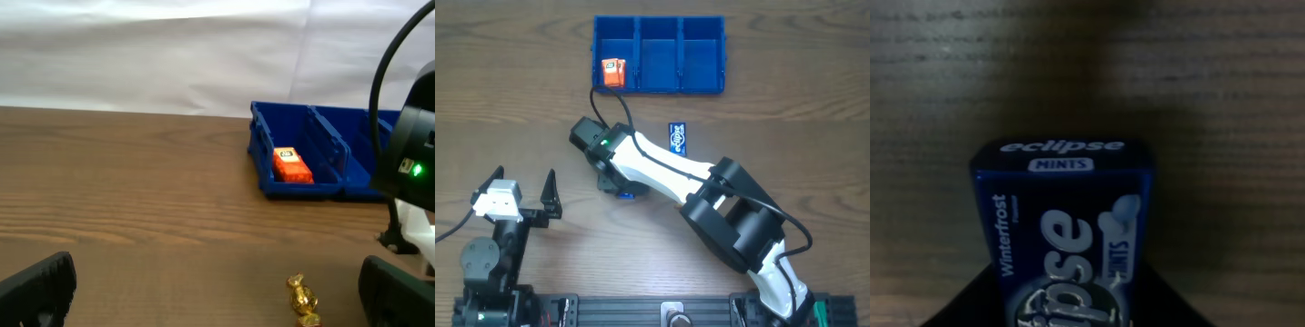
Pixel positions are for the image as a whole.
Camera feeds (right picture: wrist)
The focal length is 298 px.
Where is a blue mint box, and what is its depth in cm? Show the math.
Position in the image: (1062, 238)
Edges: (984, 232), (1144, 232)
Apparent span = 1144 - 984 = 160 px
Real span ≈ 3.4 cm
Distance = focal length · real span / apparent span = 298 · 3.4 / 160 = 6.3 cm
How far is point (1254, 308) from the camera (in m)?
0.10
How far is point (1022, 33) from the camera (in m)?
0.07
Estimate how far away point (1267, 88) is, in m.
0.07
